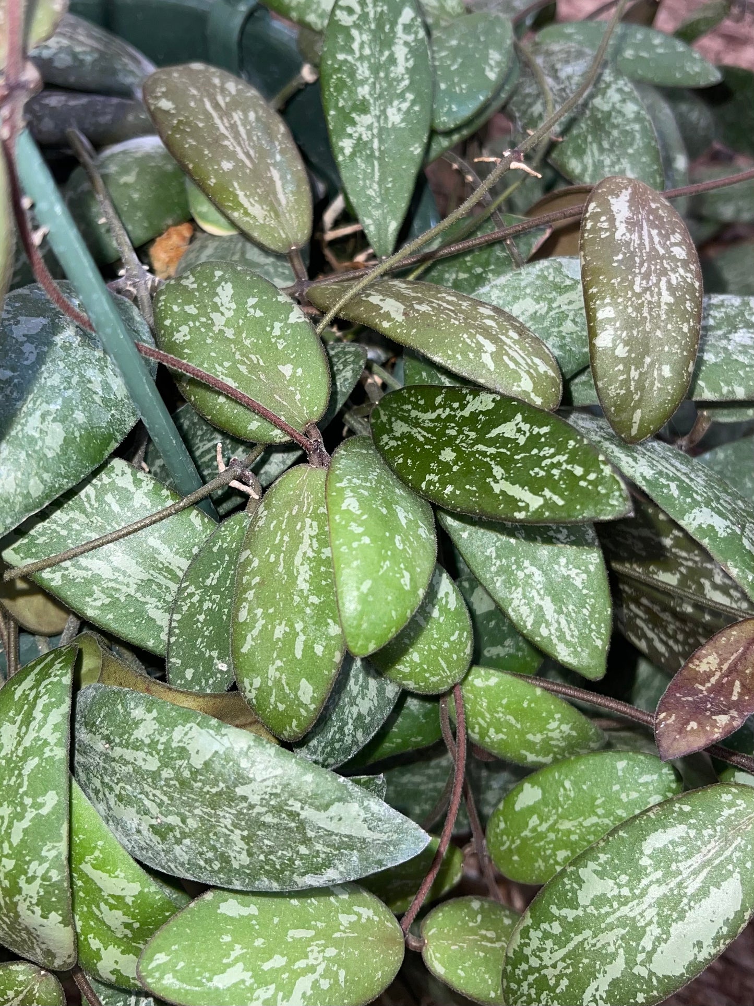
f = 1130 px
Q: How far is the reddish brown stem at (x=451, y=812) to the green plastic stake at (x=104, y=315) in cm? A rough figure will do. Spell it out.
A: seventeen centimetres
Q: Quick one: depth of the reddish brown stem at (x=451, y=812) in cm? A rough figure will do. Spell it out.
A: thirty-three centimetres
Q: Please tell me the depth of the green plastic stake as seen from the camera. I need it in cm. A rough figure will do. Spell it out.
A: twenty-seven centimetres
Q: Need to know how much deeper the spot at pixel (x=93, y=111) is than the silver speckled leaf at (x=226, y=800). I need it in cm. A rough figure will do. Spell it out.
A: fourteen centimetres
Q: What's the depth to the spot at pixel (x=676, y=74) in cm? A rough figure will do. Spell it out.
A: forty-two centimetres
